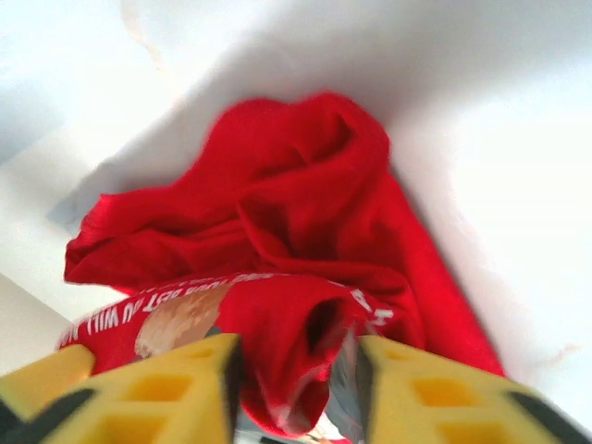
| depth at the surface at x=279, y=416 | 8.9 cm. |
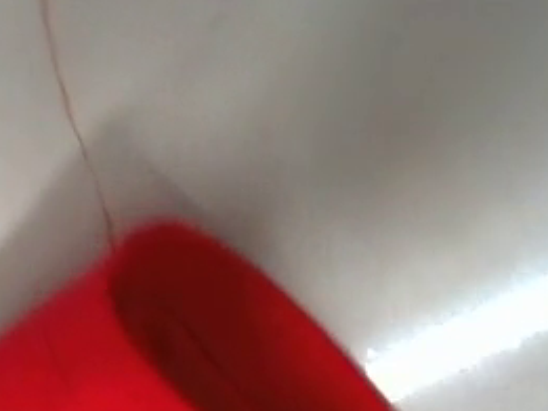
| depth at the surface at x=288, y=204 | 11.6 cm. |
